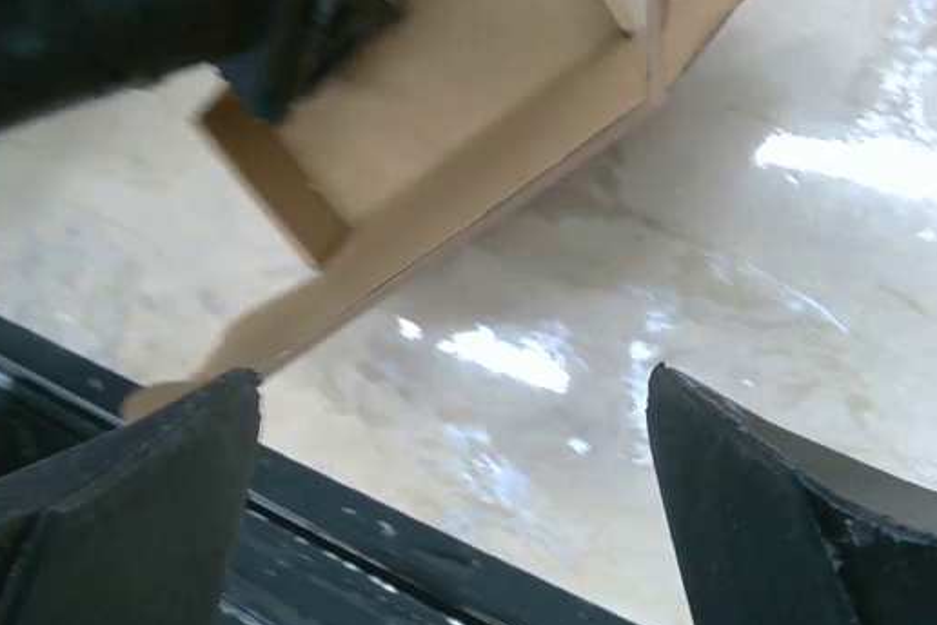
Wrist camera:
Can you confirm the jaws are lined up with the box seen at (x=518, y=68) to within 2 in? no
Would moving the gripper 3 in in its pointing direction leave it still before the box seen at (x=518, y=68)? yes
